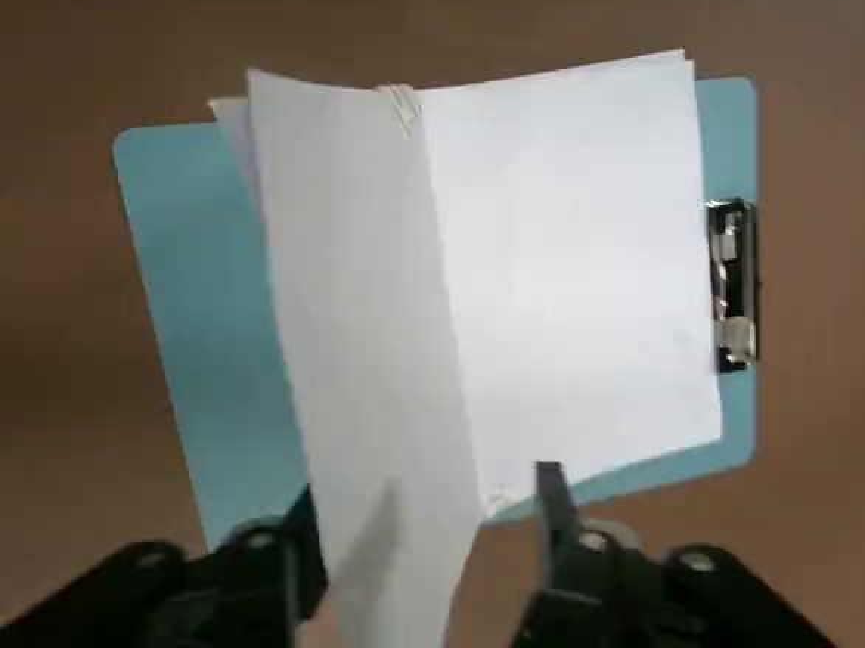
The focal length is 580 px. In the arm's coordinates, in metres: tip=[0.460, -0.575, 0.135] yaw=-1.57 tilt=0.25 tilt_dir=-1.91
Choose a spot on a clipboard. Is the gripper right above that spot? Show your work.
Clipboard: pixel (205, 325)
Spot straight below the gripper: (414, 398)
Offset right in the picture ≈ -0.088 m
Offset up in the picture ≈ 0.018 m
Picture right, in the arm's axes = (cos(yaw), sin(yaw)) = (cos(-1.57), sin(-1.57)) = (0.001, -1.000)
Picture up, in the arm's axes = (-sin(yaw), cos(yaw)) = (1.000, 0.001)
Move = offset right × picture right + offset up × picture up = -0.088 × (0.001, -1.000) + 0.018 × (1.000, 0.001) = (0.018, 0.088) m
Goal = tip + move = (0.460, -0.575) + (0.018, 0.088) = (0.478, -0.487) m
Distance to move = √(0.018² + 0.088²) = 0.090 m
Lined up (within 0.02 m)? 0.090 ≥ 0.02, so no
